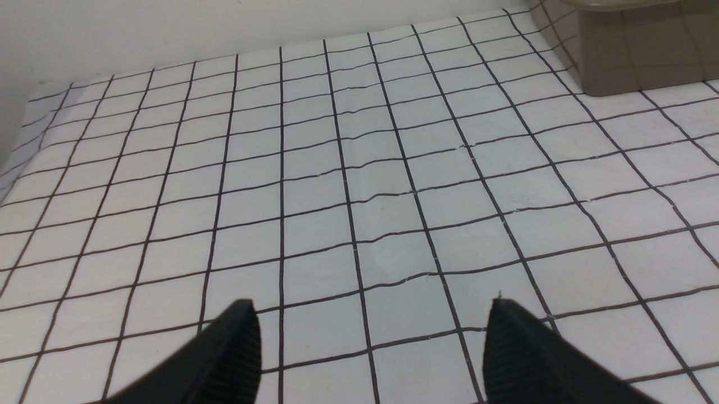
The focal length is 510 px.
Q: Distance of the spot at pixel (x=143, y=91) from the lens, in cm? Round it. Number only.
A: 53
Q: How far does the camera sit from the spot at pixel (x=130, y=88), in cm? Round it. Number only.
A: 54
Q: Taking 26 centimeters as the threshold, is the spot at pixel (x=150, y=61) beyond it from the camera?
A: yes
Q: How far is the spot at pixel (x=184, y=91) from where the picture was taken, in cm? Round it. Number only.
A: 52
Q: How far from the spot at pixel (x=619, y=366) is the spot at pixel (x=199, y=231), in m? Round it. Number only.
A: 0.27
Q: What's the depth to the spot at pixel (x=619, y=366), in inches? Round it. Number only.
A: 10
